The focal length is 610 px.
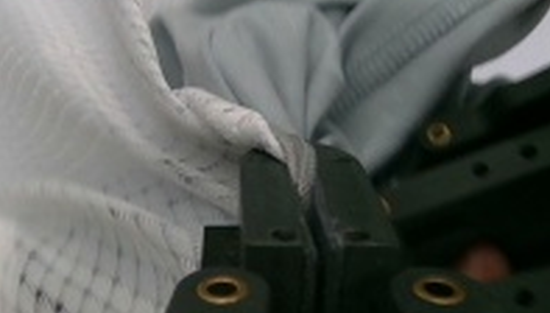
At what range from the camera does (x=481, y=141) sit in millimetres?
120

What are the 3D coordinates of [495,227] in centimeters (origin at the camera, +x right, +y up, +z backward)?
(4.0, -1.3, -11.4)

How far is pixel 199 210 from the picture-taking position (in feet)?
0.441

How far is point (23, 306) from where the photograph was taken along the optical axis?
13.2 cm

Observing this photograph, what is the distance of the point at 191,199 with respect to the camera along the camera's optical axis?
5.39 inches

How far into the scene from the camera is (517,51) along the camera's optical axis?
312 millimetres

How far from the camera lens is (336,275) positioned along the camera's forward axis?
0.076 meters

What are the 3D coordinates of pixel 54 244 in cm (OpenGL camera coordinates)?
(-5.2, -2.1, -13.8)

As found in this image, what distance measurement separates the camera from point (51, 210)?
0.144 m

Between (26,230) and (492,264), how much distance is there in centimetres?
10.6

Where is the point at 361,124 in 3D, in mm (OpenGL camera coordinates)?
(17, 7, -126)

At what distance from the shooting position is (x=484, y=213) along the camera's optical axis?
0.361 feet

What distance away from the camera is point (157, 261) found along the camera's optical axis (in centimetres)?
12.6
